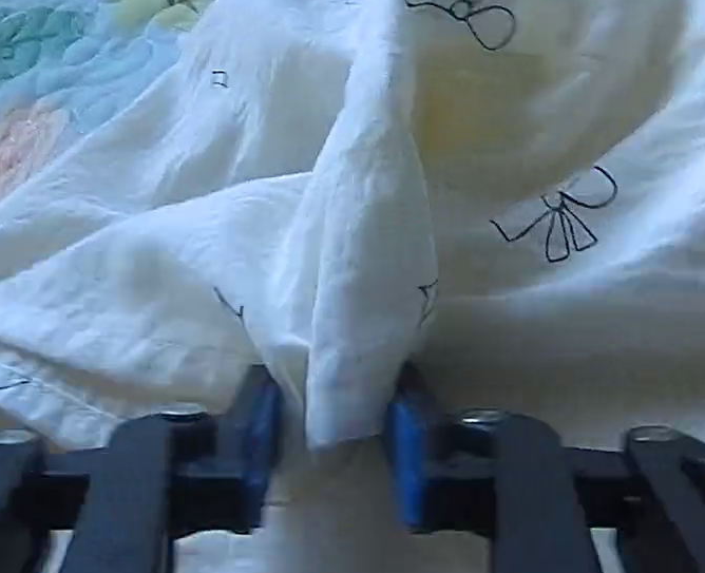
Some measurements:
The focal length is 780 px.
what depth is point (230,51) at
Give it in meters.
0.253 m or so.
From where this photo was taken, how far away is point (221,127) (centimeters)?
23.7 cm from the camera.
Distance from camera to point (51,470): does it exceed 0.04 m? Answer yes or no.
Yes.
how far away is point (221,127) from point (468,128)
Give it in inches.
Best guess: 4.3 in.
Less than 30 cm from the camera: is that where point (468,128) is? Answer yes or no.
Yes.
